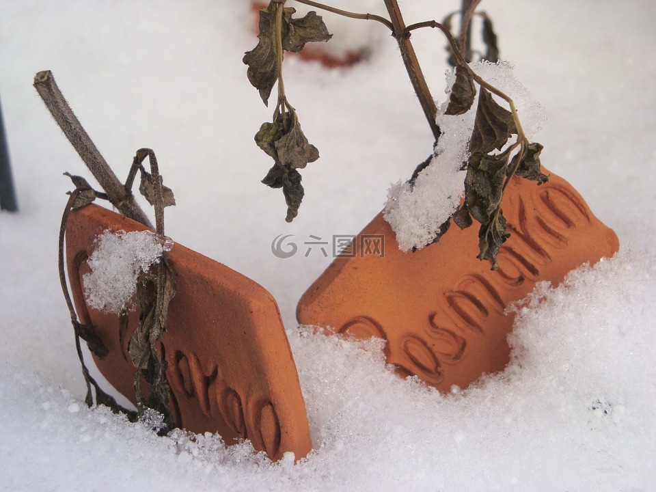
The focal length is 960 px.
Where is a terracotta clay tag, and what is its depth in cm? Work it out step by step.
Pixel: (456, 283)
Edges: (305, 324), (609, 228)
Apparent size = sqrt((609 - 305)^2 + (324 - 228)^2) = 319 px
True size ≈ 9.0 cm
Distance = focal length * true size / apparent size = 960 * 9.0 / 319 = 27.1 cm
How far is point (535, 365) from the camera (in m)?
0.270
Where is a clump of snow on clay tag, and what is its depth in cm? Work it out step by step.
Pixel: (449, 158)
Edges: (396, 239), (512, 74)
Apparent size = sqrt((512 - 396)^2 + (239 - 74)^2) = 202 px
True size ≈ 5.4 cm
Distance = focal length * true size / apparent size = 960 * 5.4 / 202 = 25.7 cm
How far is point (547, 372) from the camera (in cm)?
26.6
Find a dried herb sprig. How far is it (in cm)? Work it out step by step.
Pixel: (153, 302)
Edges: (151, 150), (159, 431)
Apparent size = sqrt((159 - 151)^2 + (431 - 150)^2) = 281 px
True size ≈ 7.2 cm
Distance = focal length * true size / apparent size = 960 * 7.2 / 281 = 24.6 cm
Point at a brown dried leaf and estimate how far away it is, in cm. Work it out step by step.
Pixel: (264, 57)
Edges: (264, 104), (270, 4)
Apparent size = sqrt((270 - 264)^2 + (104 - 4)^2) = 100 px
True size ≈ 2.4 cm
Distance = focal length * true size / apparent size = 960 * 2.4 / 100 = 23.0 cm
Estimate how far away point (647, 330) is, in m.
0.270
